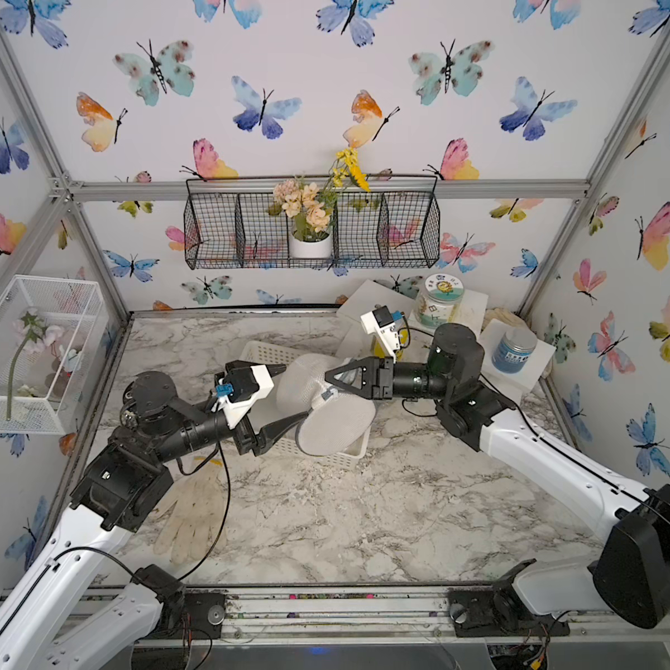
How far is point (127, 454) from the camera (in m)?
0.51
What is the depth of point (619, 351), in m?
0.90
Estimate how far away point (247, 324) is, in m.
1.23
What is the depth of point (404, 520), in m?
0.86
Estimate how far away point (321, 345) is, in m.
1.17
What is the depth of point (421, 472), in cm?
93.2
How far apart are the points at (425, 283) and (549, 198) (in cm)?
42.9
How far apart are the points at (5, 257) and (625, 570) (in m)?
1.04
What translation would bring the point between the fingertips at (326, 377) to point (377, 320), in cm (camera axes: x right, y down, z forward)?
8.0, -9.1, -0.9
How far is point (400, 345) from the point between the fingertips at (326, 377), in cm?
12.9
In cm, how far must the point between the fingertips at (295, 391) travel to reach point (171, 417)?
18.2
